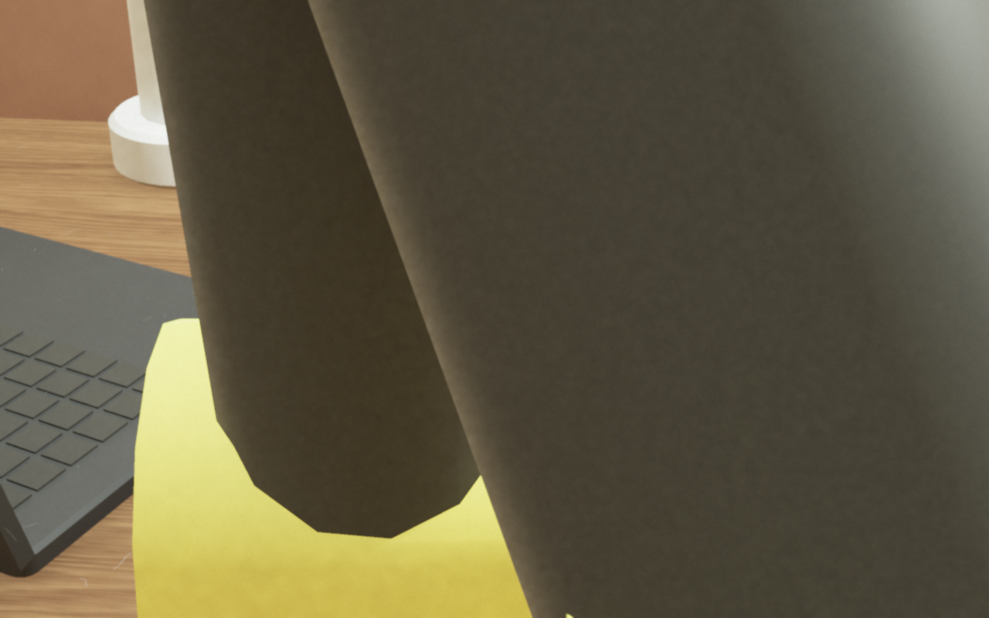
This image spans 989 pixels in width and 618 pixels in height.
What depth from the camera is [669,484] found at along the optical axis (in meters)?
0.125

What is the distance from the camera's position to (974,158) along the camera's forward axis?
125 millimetres

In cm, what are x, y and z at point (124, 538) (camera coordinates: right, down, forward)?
(-14.5, 8.9, 51.1)

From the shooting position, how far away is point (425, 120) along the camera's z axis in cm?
13.6

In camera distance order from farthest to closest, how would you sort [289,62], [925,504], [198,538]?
[198,538]
[289,62]
[925,504]

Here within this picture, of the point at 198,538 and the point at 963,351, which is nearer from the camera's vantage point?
the point at 963,351

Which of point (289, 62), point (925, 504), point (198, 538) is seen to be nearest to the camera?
point (925, 504)

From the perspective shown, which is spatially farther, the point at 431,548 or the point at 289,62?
the point at 431,548

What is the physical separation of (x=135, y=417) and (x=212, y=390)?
0.275 m

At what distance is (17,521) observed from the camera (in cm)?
47.3

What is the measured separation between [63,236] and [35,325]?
12.6 centimetres

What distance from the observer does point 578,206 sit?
0.126m

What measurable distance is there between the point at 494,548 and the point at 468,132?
19.0 centimetres

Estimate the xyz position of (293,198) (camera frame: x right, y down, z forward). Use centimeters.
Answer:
(-3.7, -2.0, 23.9)

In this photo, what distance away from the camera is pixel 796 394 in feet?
0.394

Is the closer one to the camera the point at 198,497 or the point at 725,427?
the point at 725,427

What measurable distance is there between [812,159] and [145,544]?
22.4cm

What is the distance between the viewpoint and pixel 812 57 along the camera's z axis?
12.2cm

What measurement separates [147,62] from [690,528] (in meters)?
0.721

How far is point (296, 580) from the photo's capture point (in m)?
0.307

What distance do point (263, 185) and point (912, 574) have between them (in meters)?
0.153

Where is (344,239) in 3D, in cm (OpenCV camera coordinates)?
(-2.8, -1.3, 24.5)

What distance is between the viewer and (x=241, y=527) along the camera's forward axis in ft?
1.000
